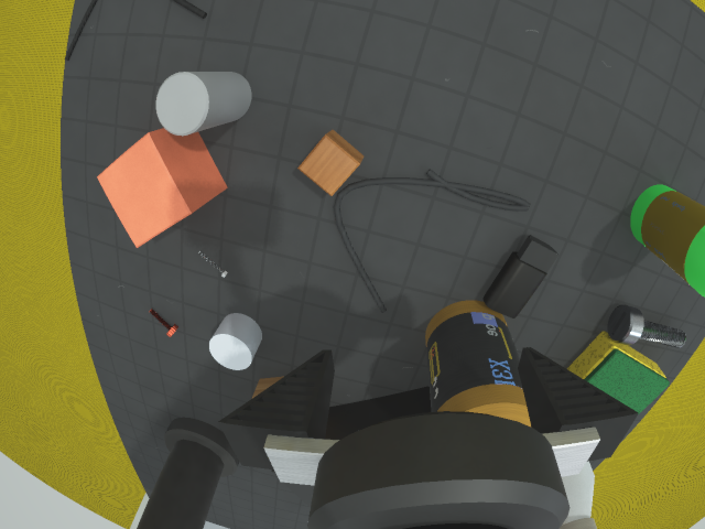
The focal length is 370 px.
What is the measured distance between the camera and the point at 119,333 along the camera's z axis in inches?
12.26

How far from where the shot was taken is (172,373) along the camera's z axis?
324 mm

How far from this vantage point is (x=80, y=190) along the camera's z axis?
0.247 metres

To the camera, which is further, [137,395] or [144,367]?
[137,395]

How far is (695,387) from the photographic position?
124.6 cm

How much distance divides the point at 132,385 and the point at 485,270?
36.8cm

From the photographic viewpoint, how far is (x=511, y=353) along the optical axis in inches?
8.11

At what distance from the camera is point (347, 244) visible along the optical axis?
238 millimetres

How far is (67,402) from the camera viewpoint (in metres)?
1.819

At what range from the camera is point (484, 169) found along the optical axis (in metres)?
0.209

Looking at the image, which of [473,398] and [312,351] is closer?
[473,398]

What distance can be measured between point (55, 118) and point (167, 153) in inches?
54.26

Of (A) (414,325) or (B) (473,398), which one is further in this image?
(A) (414,325)

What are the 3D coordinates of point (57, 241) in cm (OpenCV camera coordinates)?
(-125.1, -9.3, 124.6)

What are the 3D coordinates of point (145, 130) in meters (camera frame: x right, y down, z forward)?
(-0.144, -0.090, 0.220)

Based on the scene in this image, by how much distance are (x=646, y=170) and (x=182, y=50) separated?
1.029ft

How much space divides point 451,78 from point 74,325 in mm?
1935

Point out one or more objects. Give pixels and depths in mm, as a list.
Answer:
- bolt (214, 265): 258 mm
- bottle (474, 363): 196 mm
- plug (520, 277): 220 mm
- block (331, 162): 195 mm
- cylinder (202, 100): 154 mm
